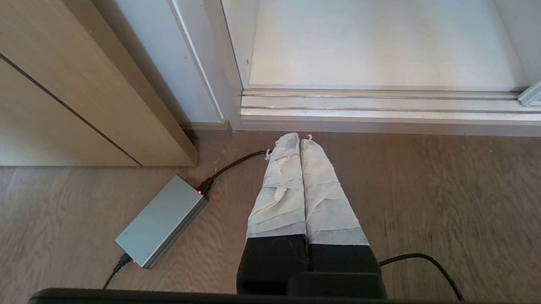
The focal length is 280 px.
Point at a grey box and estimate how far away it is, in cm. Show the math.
Pixel: (153, 231)
Edges: (130, 256), (193, 188)
Size in the image = √((193 − 130)² + (256 − 188)²) = 93 px
Real size ≈ 21.1 cm
Distance = focal length × real size ÷ size in the image = 280 × 21.1 ÷ 93 = 63.5 cm
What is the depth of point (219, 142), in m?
0.81
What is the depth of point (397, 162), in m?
0.76
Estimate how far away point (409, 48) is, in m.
0.83
